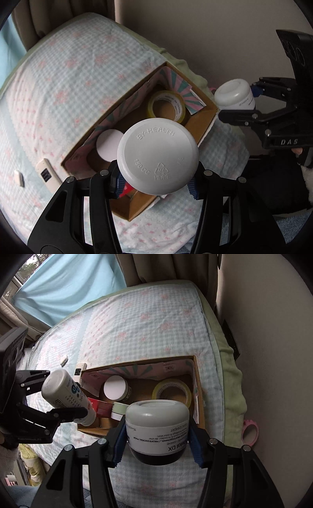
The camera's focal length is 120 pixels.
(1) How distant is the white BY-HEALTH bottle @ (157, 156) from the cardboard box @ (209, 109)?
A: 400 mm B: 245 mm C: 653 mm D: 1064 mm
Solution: B
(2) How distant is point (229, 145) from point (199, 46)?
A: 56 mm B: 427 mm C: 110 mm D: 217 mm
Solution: B
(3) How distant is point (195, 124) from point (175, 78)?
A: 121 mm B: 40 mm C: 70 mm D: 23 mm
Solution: A
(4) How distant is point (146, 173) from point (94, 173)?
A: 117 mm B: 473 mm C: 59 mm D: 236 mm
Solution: D
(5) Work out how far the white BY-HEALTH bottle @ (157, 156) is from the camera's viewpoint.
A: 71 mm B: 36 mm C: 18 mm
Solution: A
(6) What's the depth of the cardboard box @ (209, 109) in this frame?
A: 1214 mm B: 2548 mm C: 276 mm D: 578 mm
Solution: C
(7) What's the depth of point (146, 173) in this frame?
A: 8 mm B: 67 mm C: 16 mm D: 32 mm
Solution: B
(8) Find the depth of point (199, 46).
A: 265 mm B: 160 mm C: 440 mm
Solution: C
